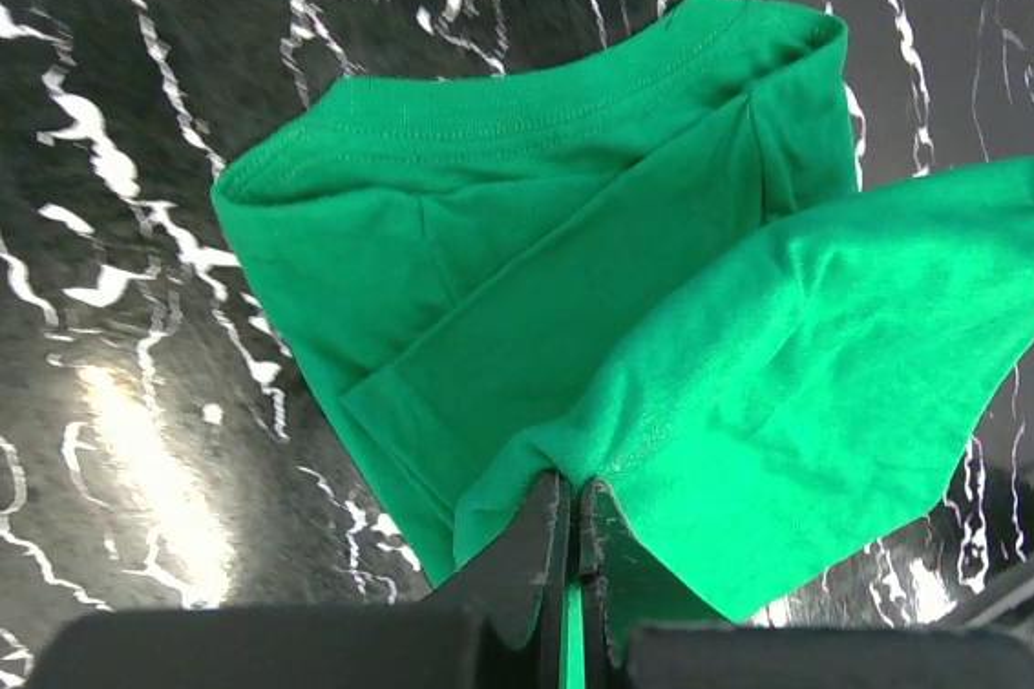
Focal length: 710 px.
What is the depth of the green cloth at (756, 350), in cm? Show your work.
True span ~ 20.1 cm
Endpoints: (585, 60), (868, 540)
Apparent span = sqrt((868 - 585)**2 + (540 - 60)**2) = 557 px
Depth = focal length * true span / apparent span = 710 * 20.1 / 557 = 25.6 cm
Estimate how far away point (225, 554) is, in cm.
24.0
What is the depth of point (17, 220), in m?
0.197
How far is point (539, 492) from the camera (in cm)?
13.1
